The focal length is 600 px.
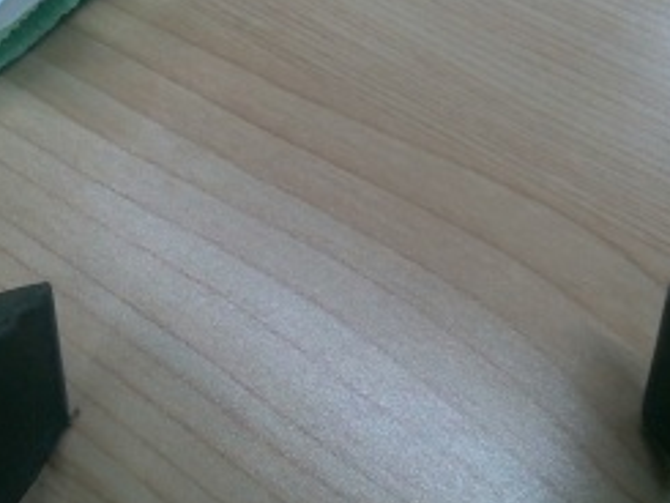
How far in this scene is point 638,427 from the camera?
0.099m

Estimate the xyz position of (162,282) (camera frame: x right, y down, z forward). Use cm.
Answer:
(-3.1, 0.6, 10.6)

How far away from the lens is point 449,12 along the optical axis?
0.141 meters

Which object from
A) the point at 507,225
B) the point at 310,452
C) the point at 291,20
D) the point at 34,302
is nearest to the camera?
the point at 34,302

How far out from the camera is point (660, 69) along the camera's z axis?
0.136 m

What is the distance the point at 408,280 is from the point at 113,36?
8.7 centimetres

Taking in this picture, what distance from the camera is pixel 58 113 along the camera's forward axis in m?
0.122

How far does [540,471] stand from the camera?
0.095 metres

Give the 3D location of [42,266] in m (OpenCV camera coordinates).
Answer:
(-0.054, 0.003, 0.106)

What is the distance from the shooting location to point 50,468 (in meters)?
0.090

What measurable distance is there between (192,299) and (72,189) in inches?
1.35

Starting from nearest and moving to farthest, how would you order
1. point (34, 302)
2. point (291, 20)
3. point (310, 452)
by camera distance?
point (34, 302) < point (310, 452) < point (291, 20)

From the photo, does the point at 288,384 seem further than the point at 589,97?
No

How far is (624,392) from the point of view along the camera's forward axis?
4.00 inches

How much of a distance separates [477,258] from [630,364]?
31mm

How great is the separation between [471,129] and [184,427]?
0.081 m

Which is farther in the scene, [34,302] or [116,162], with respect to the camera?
[116,162]

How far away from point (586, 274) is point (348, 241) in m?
0.044

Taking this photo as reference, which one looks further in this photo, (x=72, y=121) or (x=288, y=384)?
(x=72, y=121)

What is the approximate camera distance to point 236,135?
0.122 m

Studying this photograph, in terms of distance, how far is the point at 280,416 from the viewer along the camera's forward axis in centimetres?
9.6

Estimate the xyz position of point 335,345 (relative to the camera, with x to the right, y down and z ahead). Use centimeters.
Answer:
(0.0, 1.6, 10.2)

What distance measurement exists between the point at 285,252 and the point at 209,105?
0.039 m
